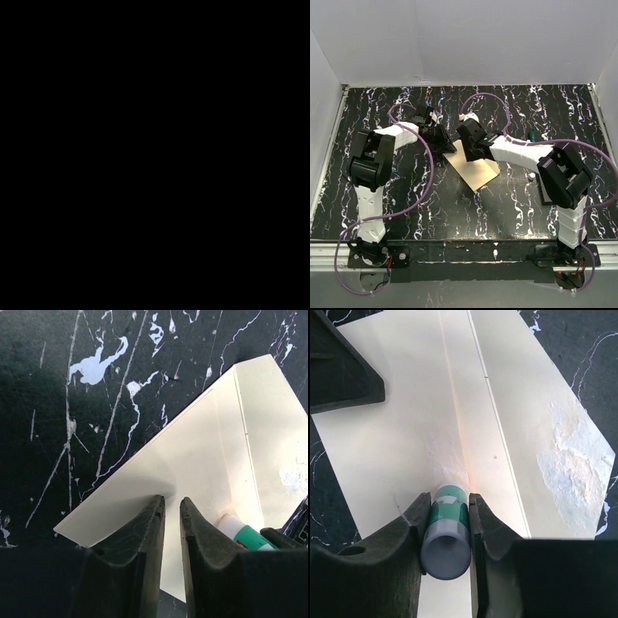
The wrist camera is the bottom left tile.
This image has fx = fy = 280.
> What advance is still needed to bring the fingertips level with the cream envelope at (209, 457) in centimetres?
2.3 centimetres
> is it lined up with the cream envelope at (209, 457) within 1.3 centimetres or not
no
